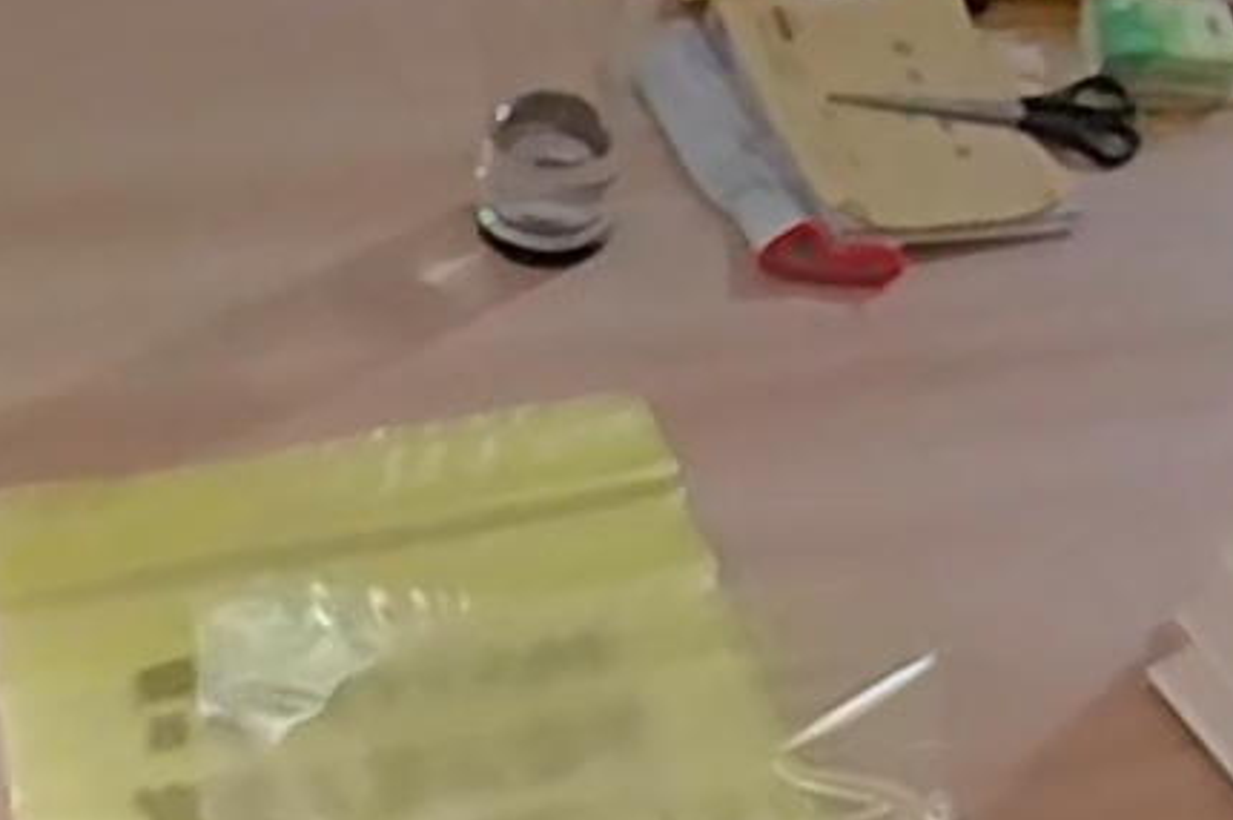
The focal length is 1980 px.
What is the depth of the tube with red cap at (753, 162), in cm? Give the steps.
Edges: (648, 35), (877, 292)
Actual span parallel to the image plane ≈ 16.8 cm
Apparent span = sqrt((877 - 648)^2 + (292 - 35)^2) = 344 px
Distance from the camera = focal length * actual span / apparent span = 1980 * 16.8 / 344 = 96.7 cm
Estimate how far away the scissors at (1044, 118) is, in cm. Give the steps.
Edges: (837, 89), (1130, 161)
Actual span parallel to the image plane ≈ 15.3 cm
Apparent span = sqrt((1130 - 837)^2 + (161 - 89)^2) = 302 px
Distance from the camera = focal length * actual span / apparent span = 1980 * 15.3 / 302 = 100.3 cm
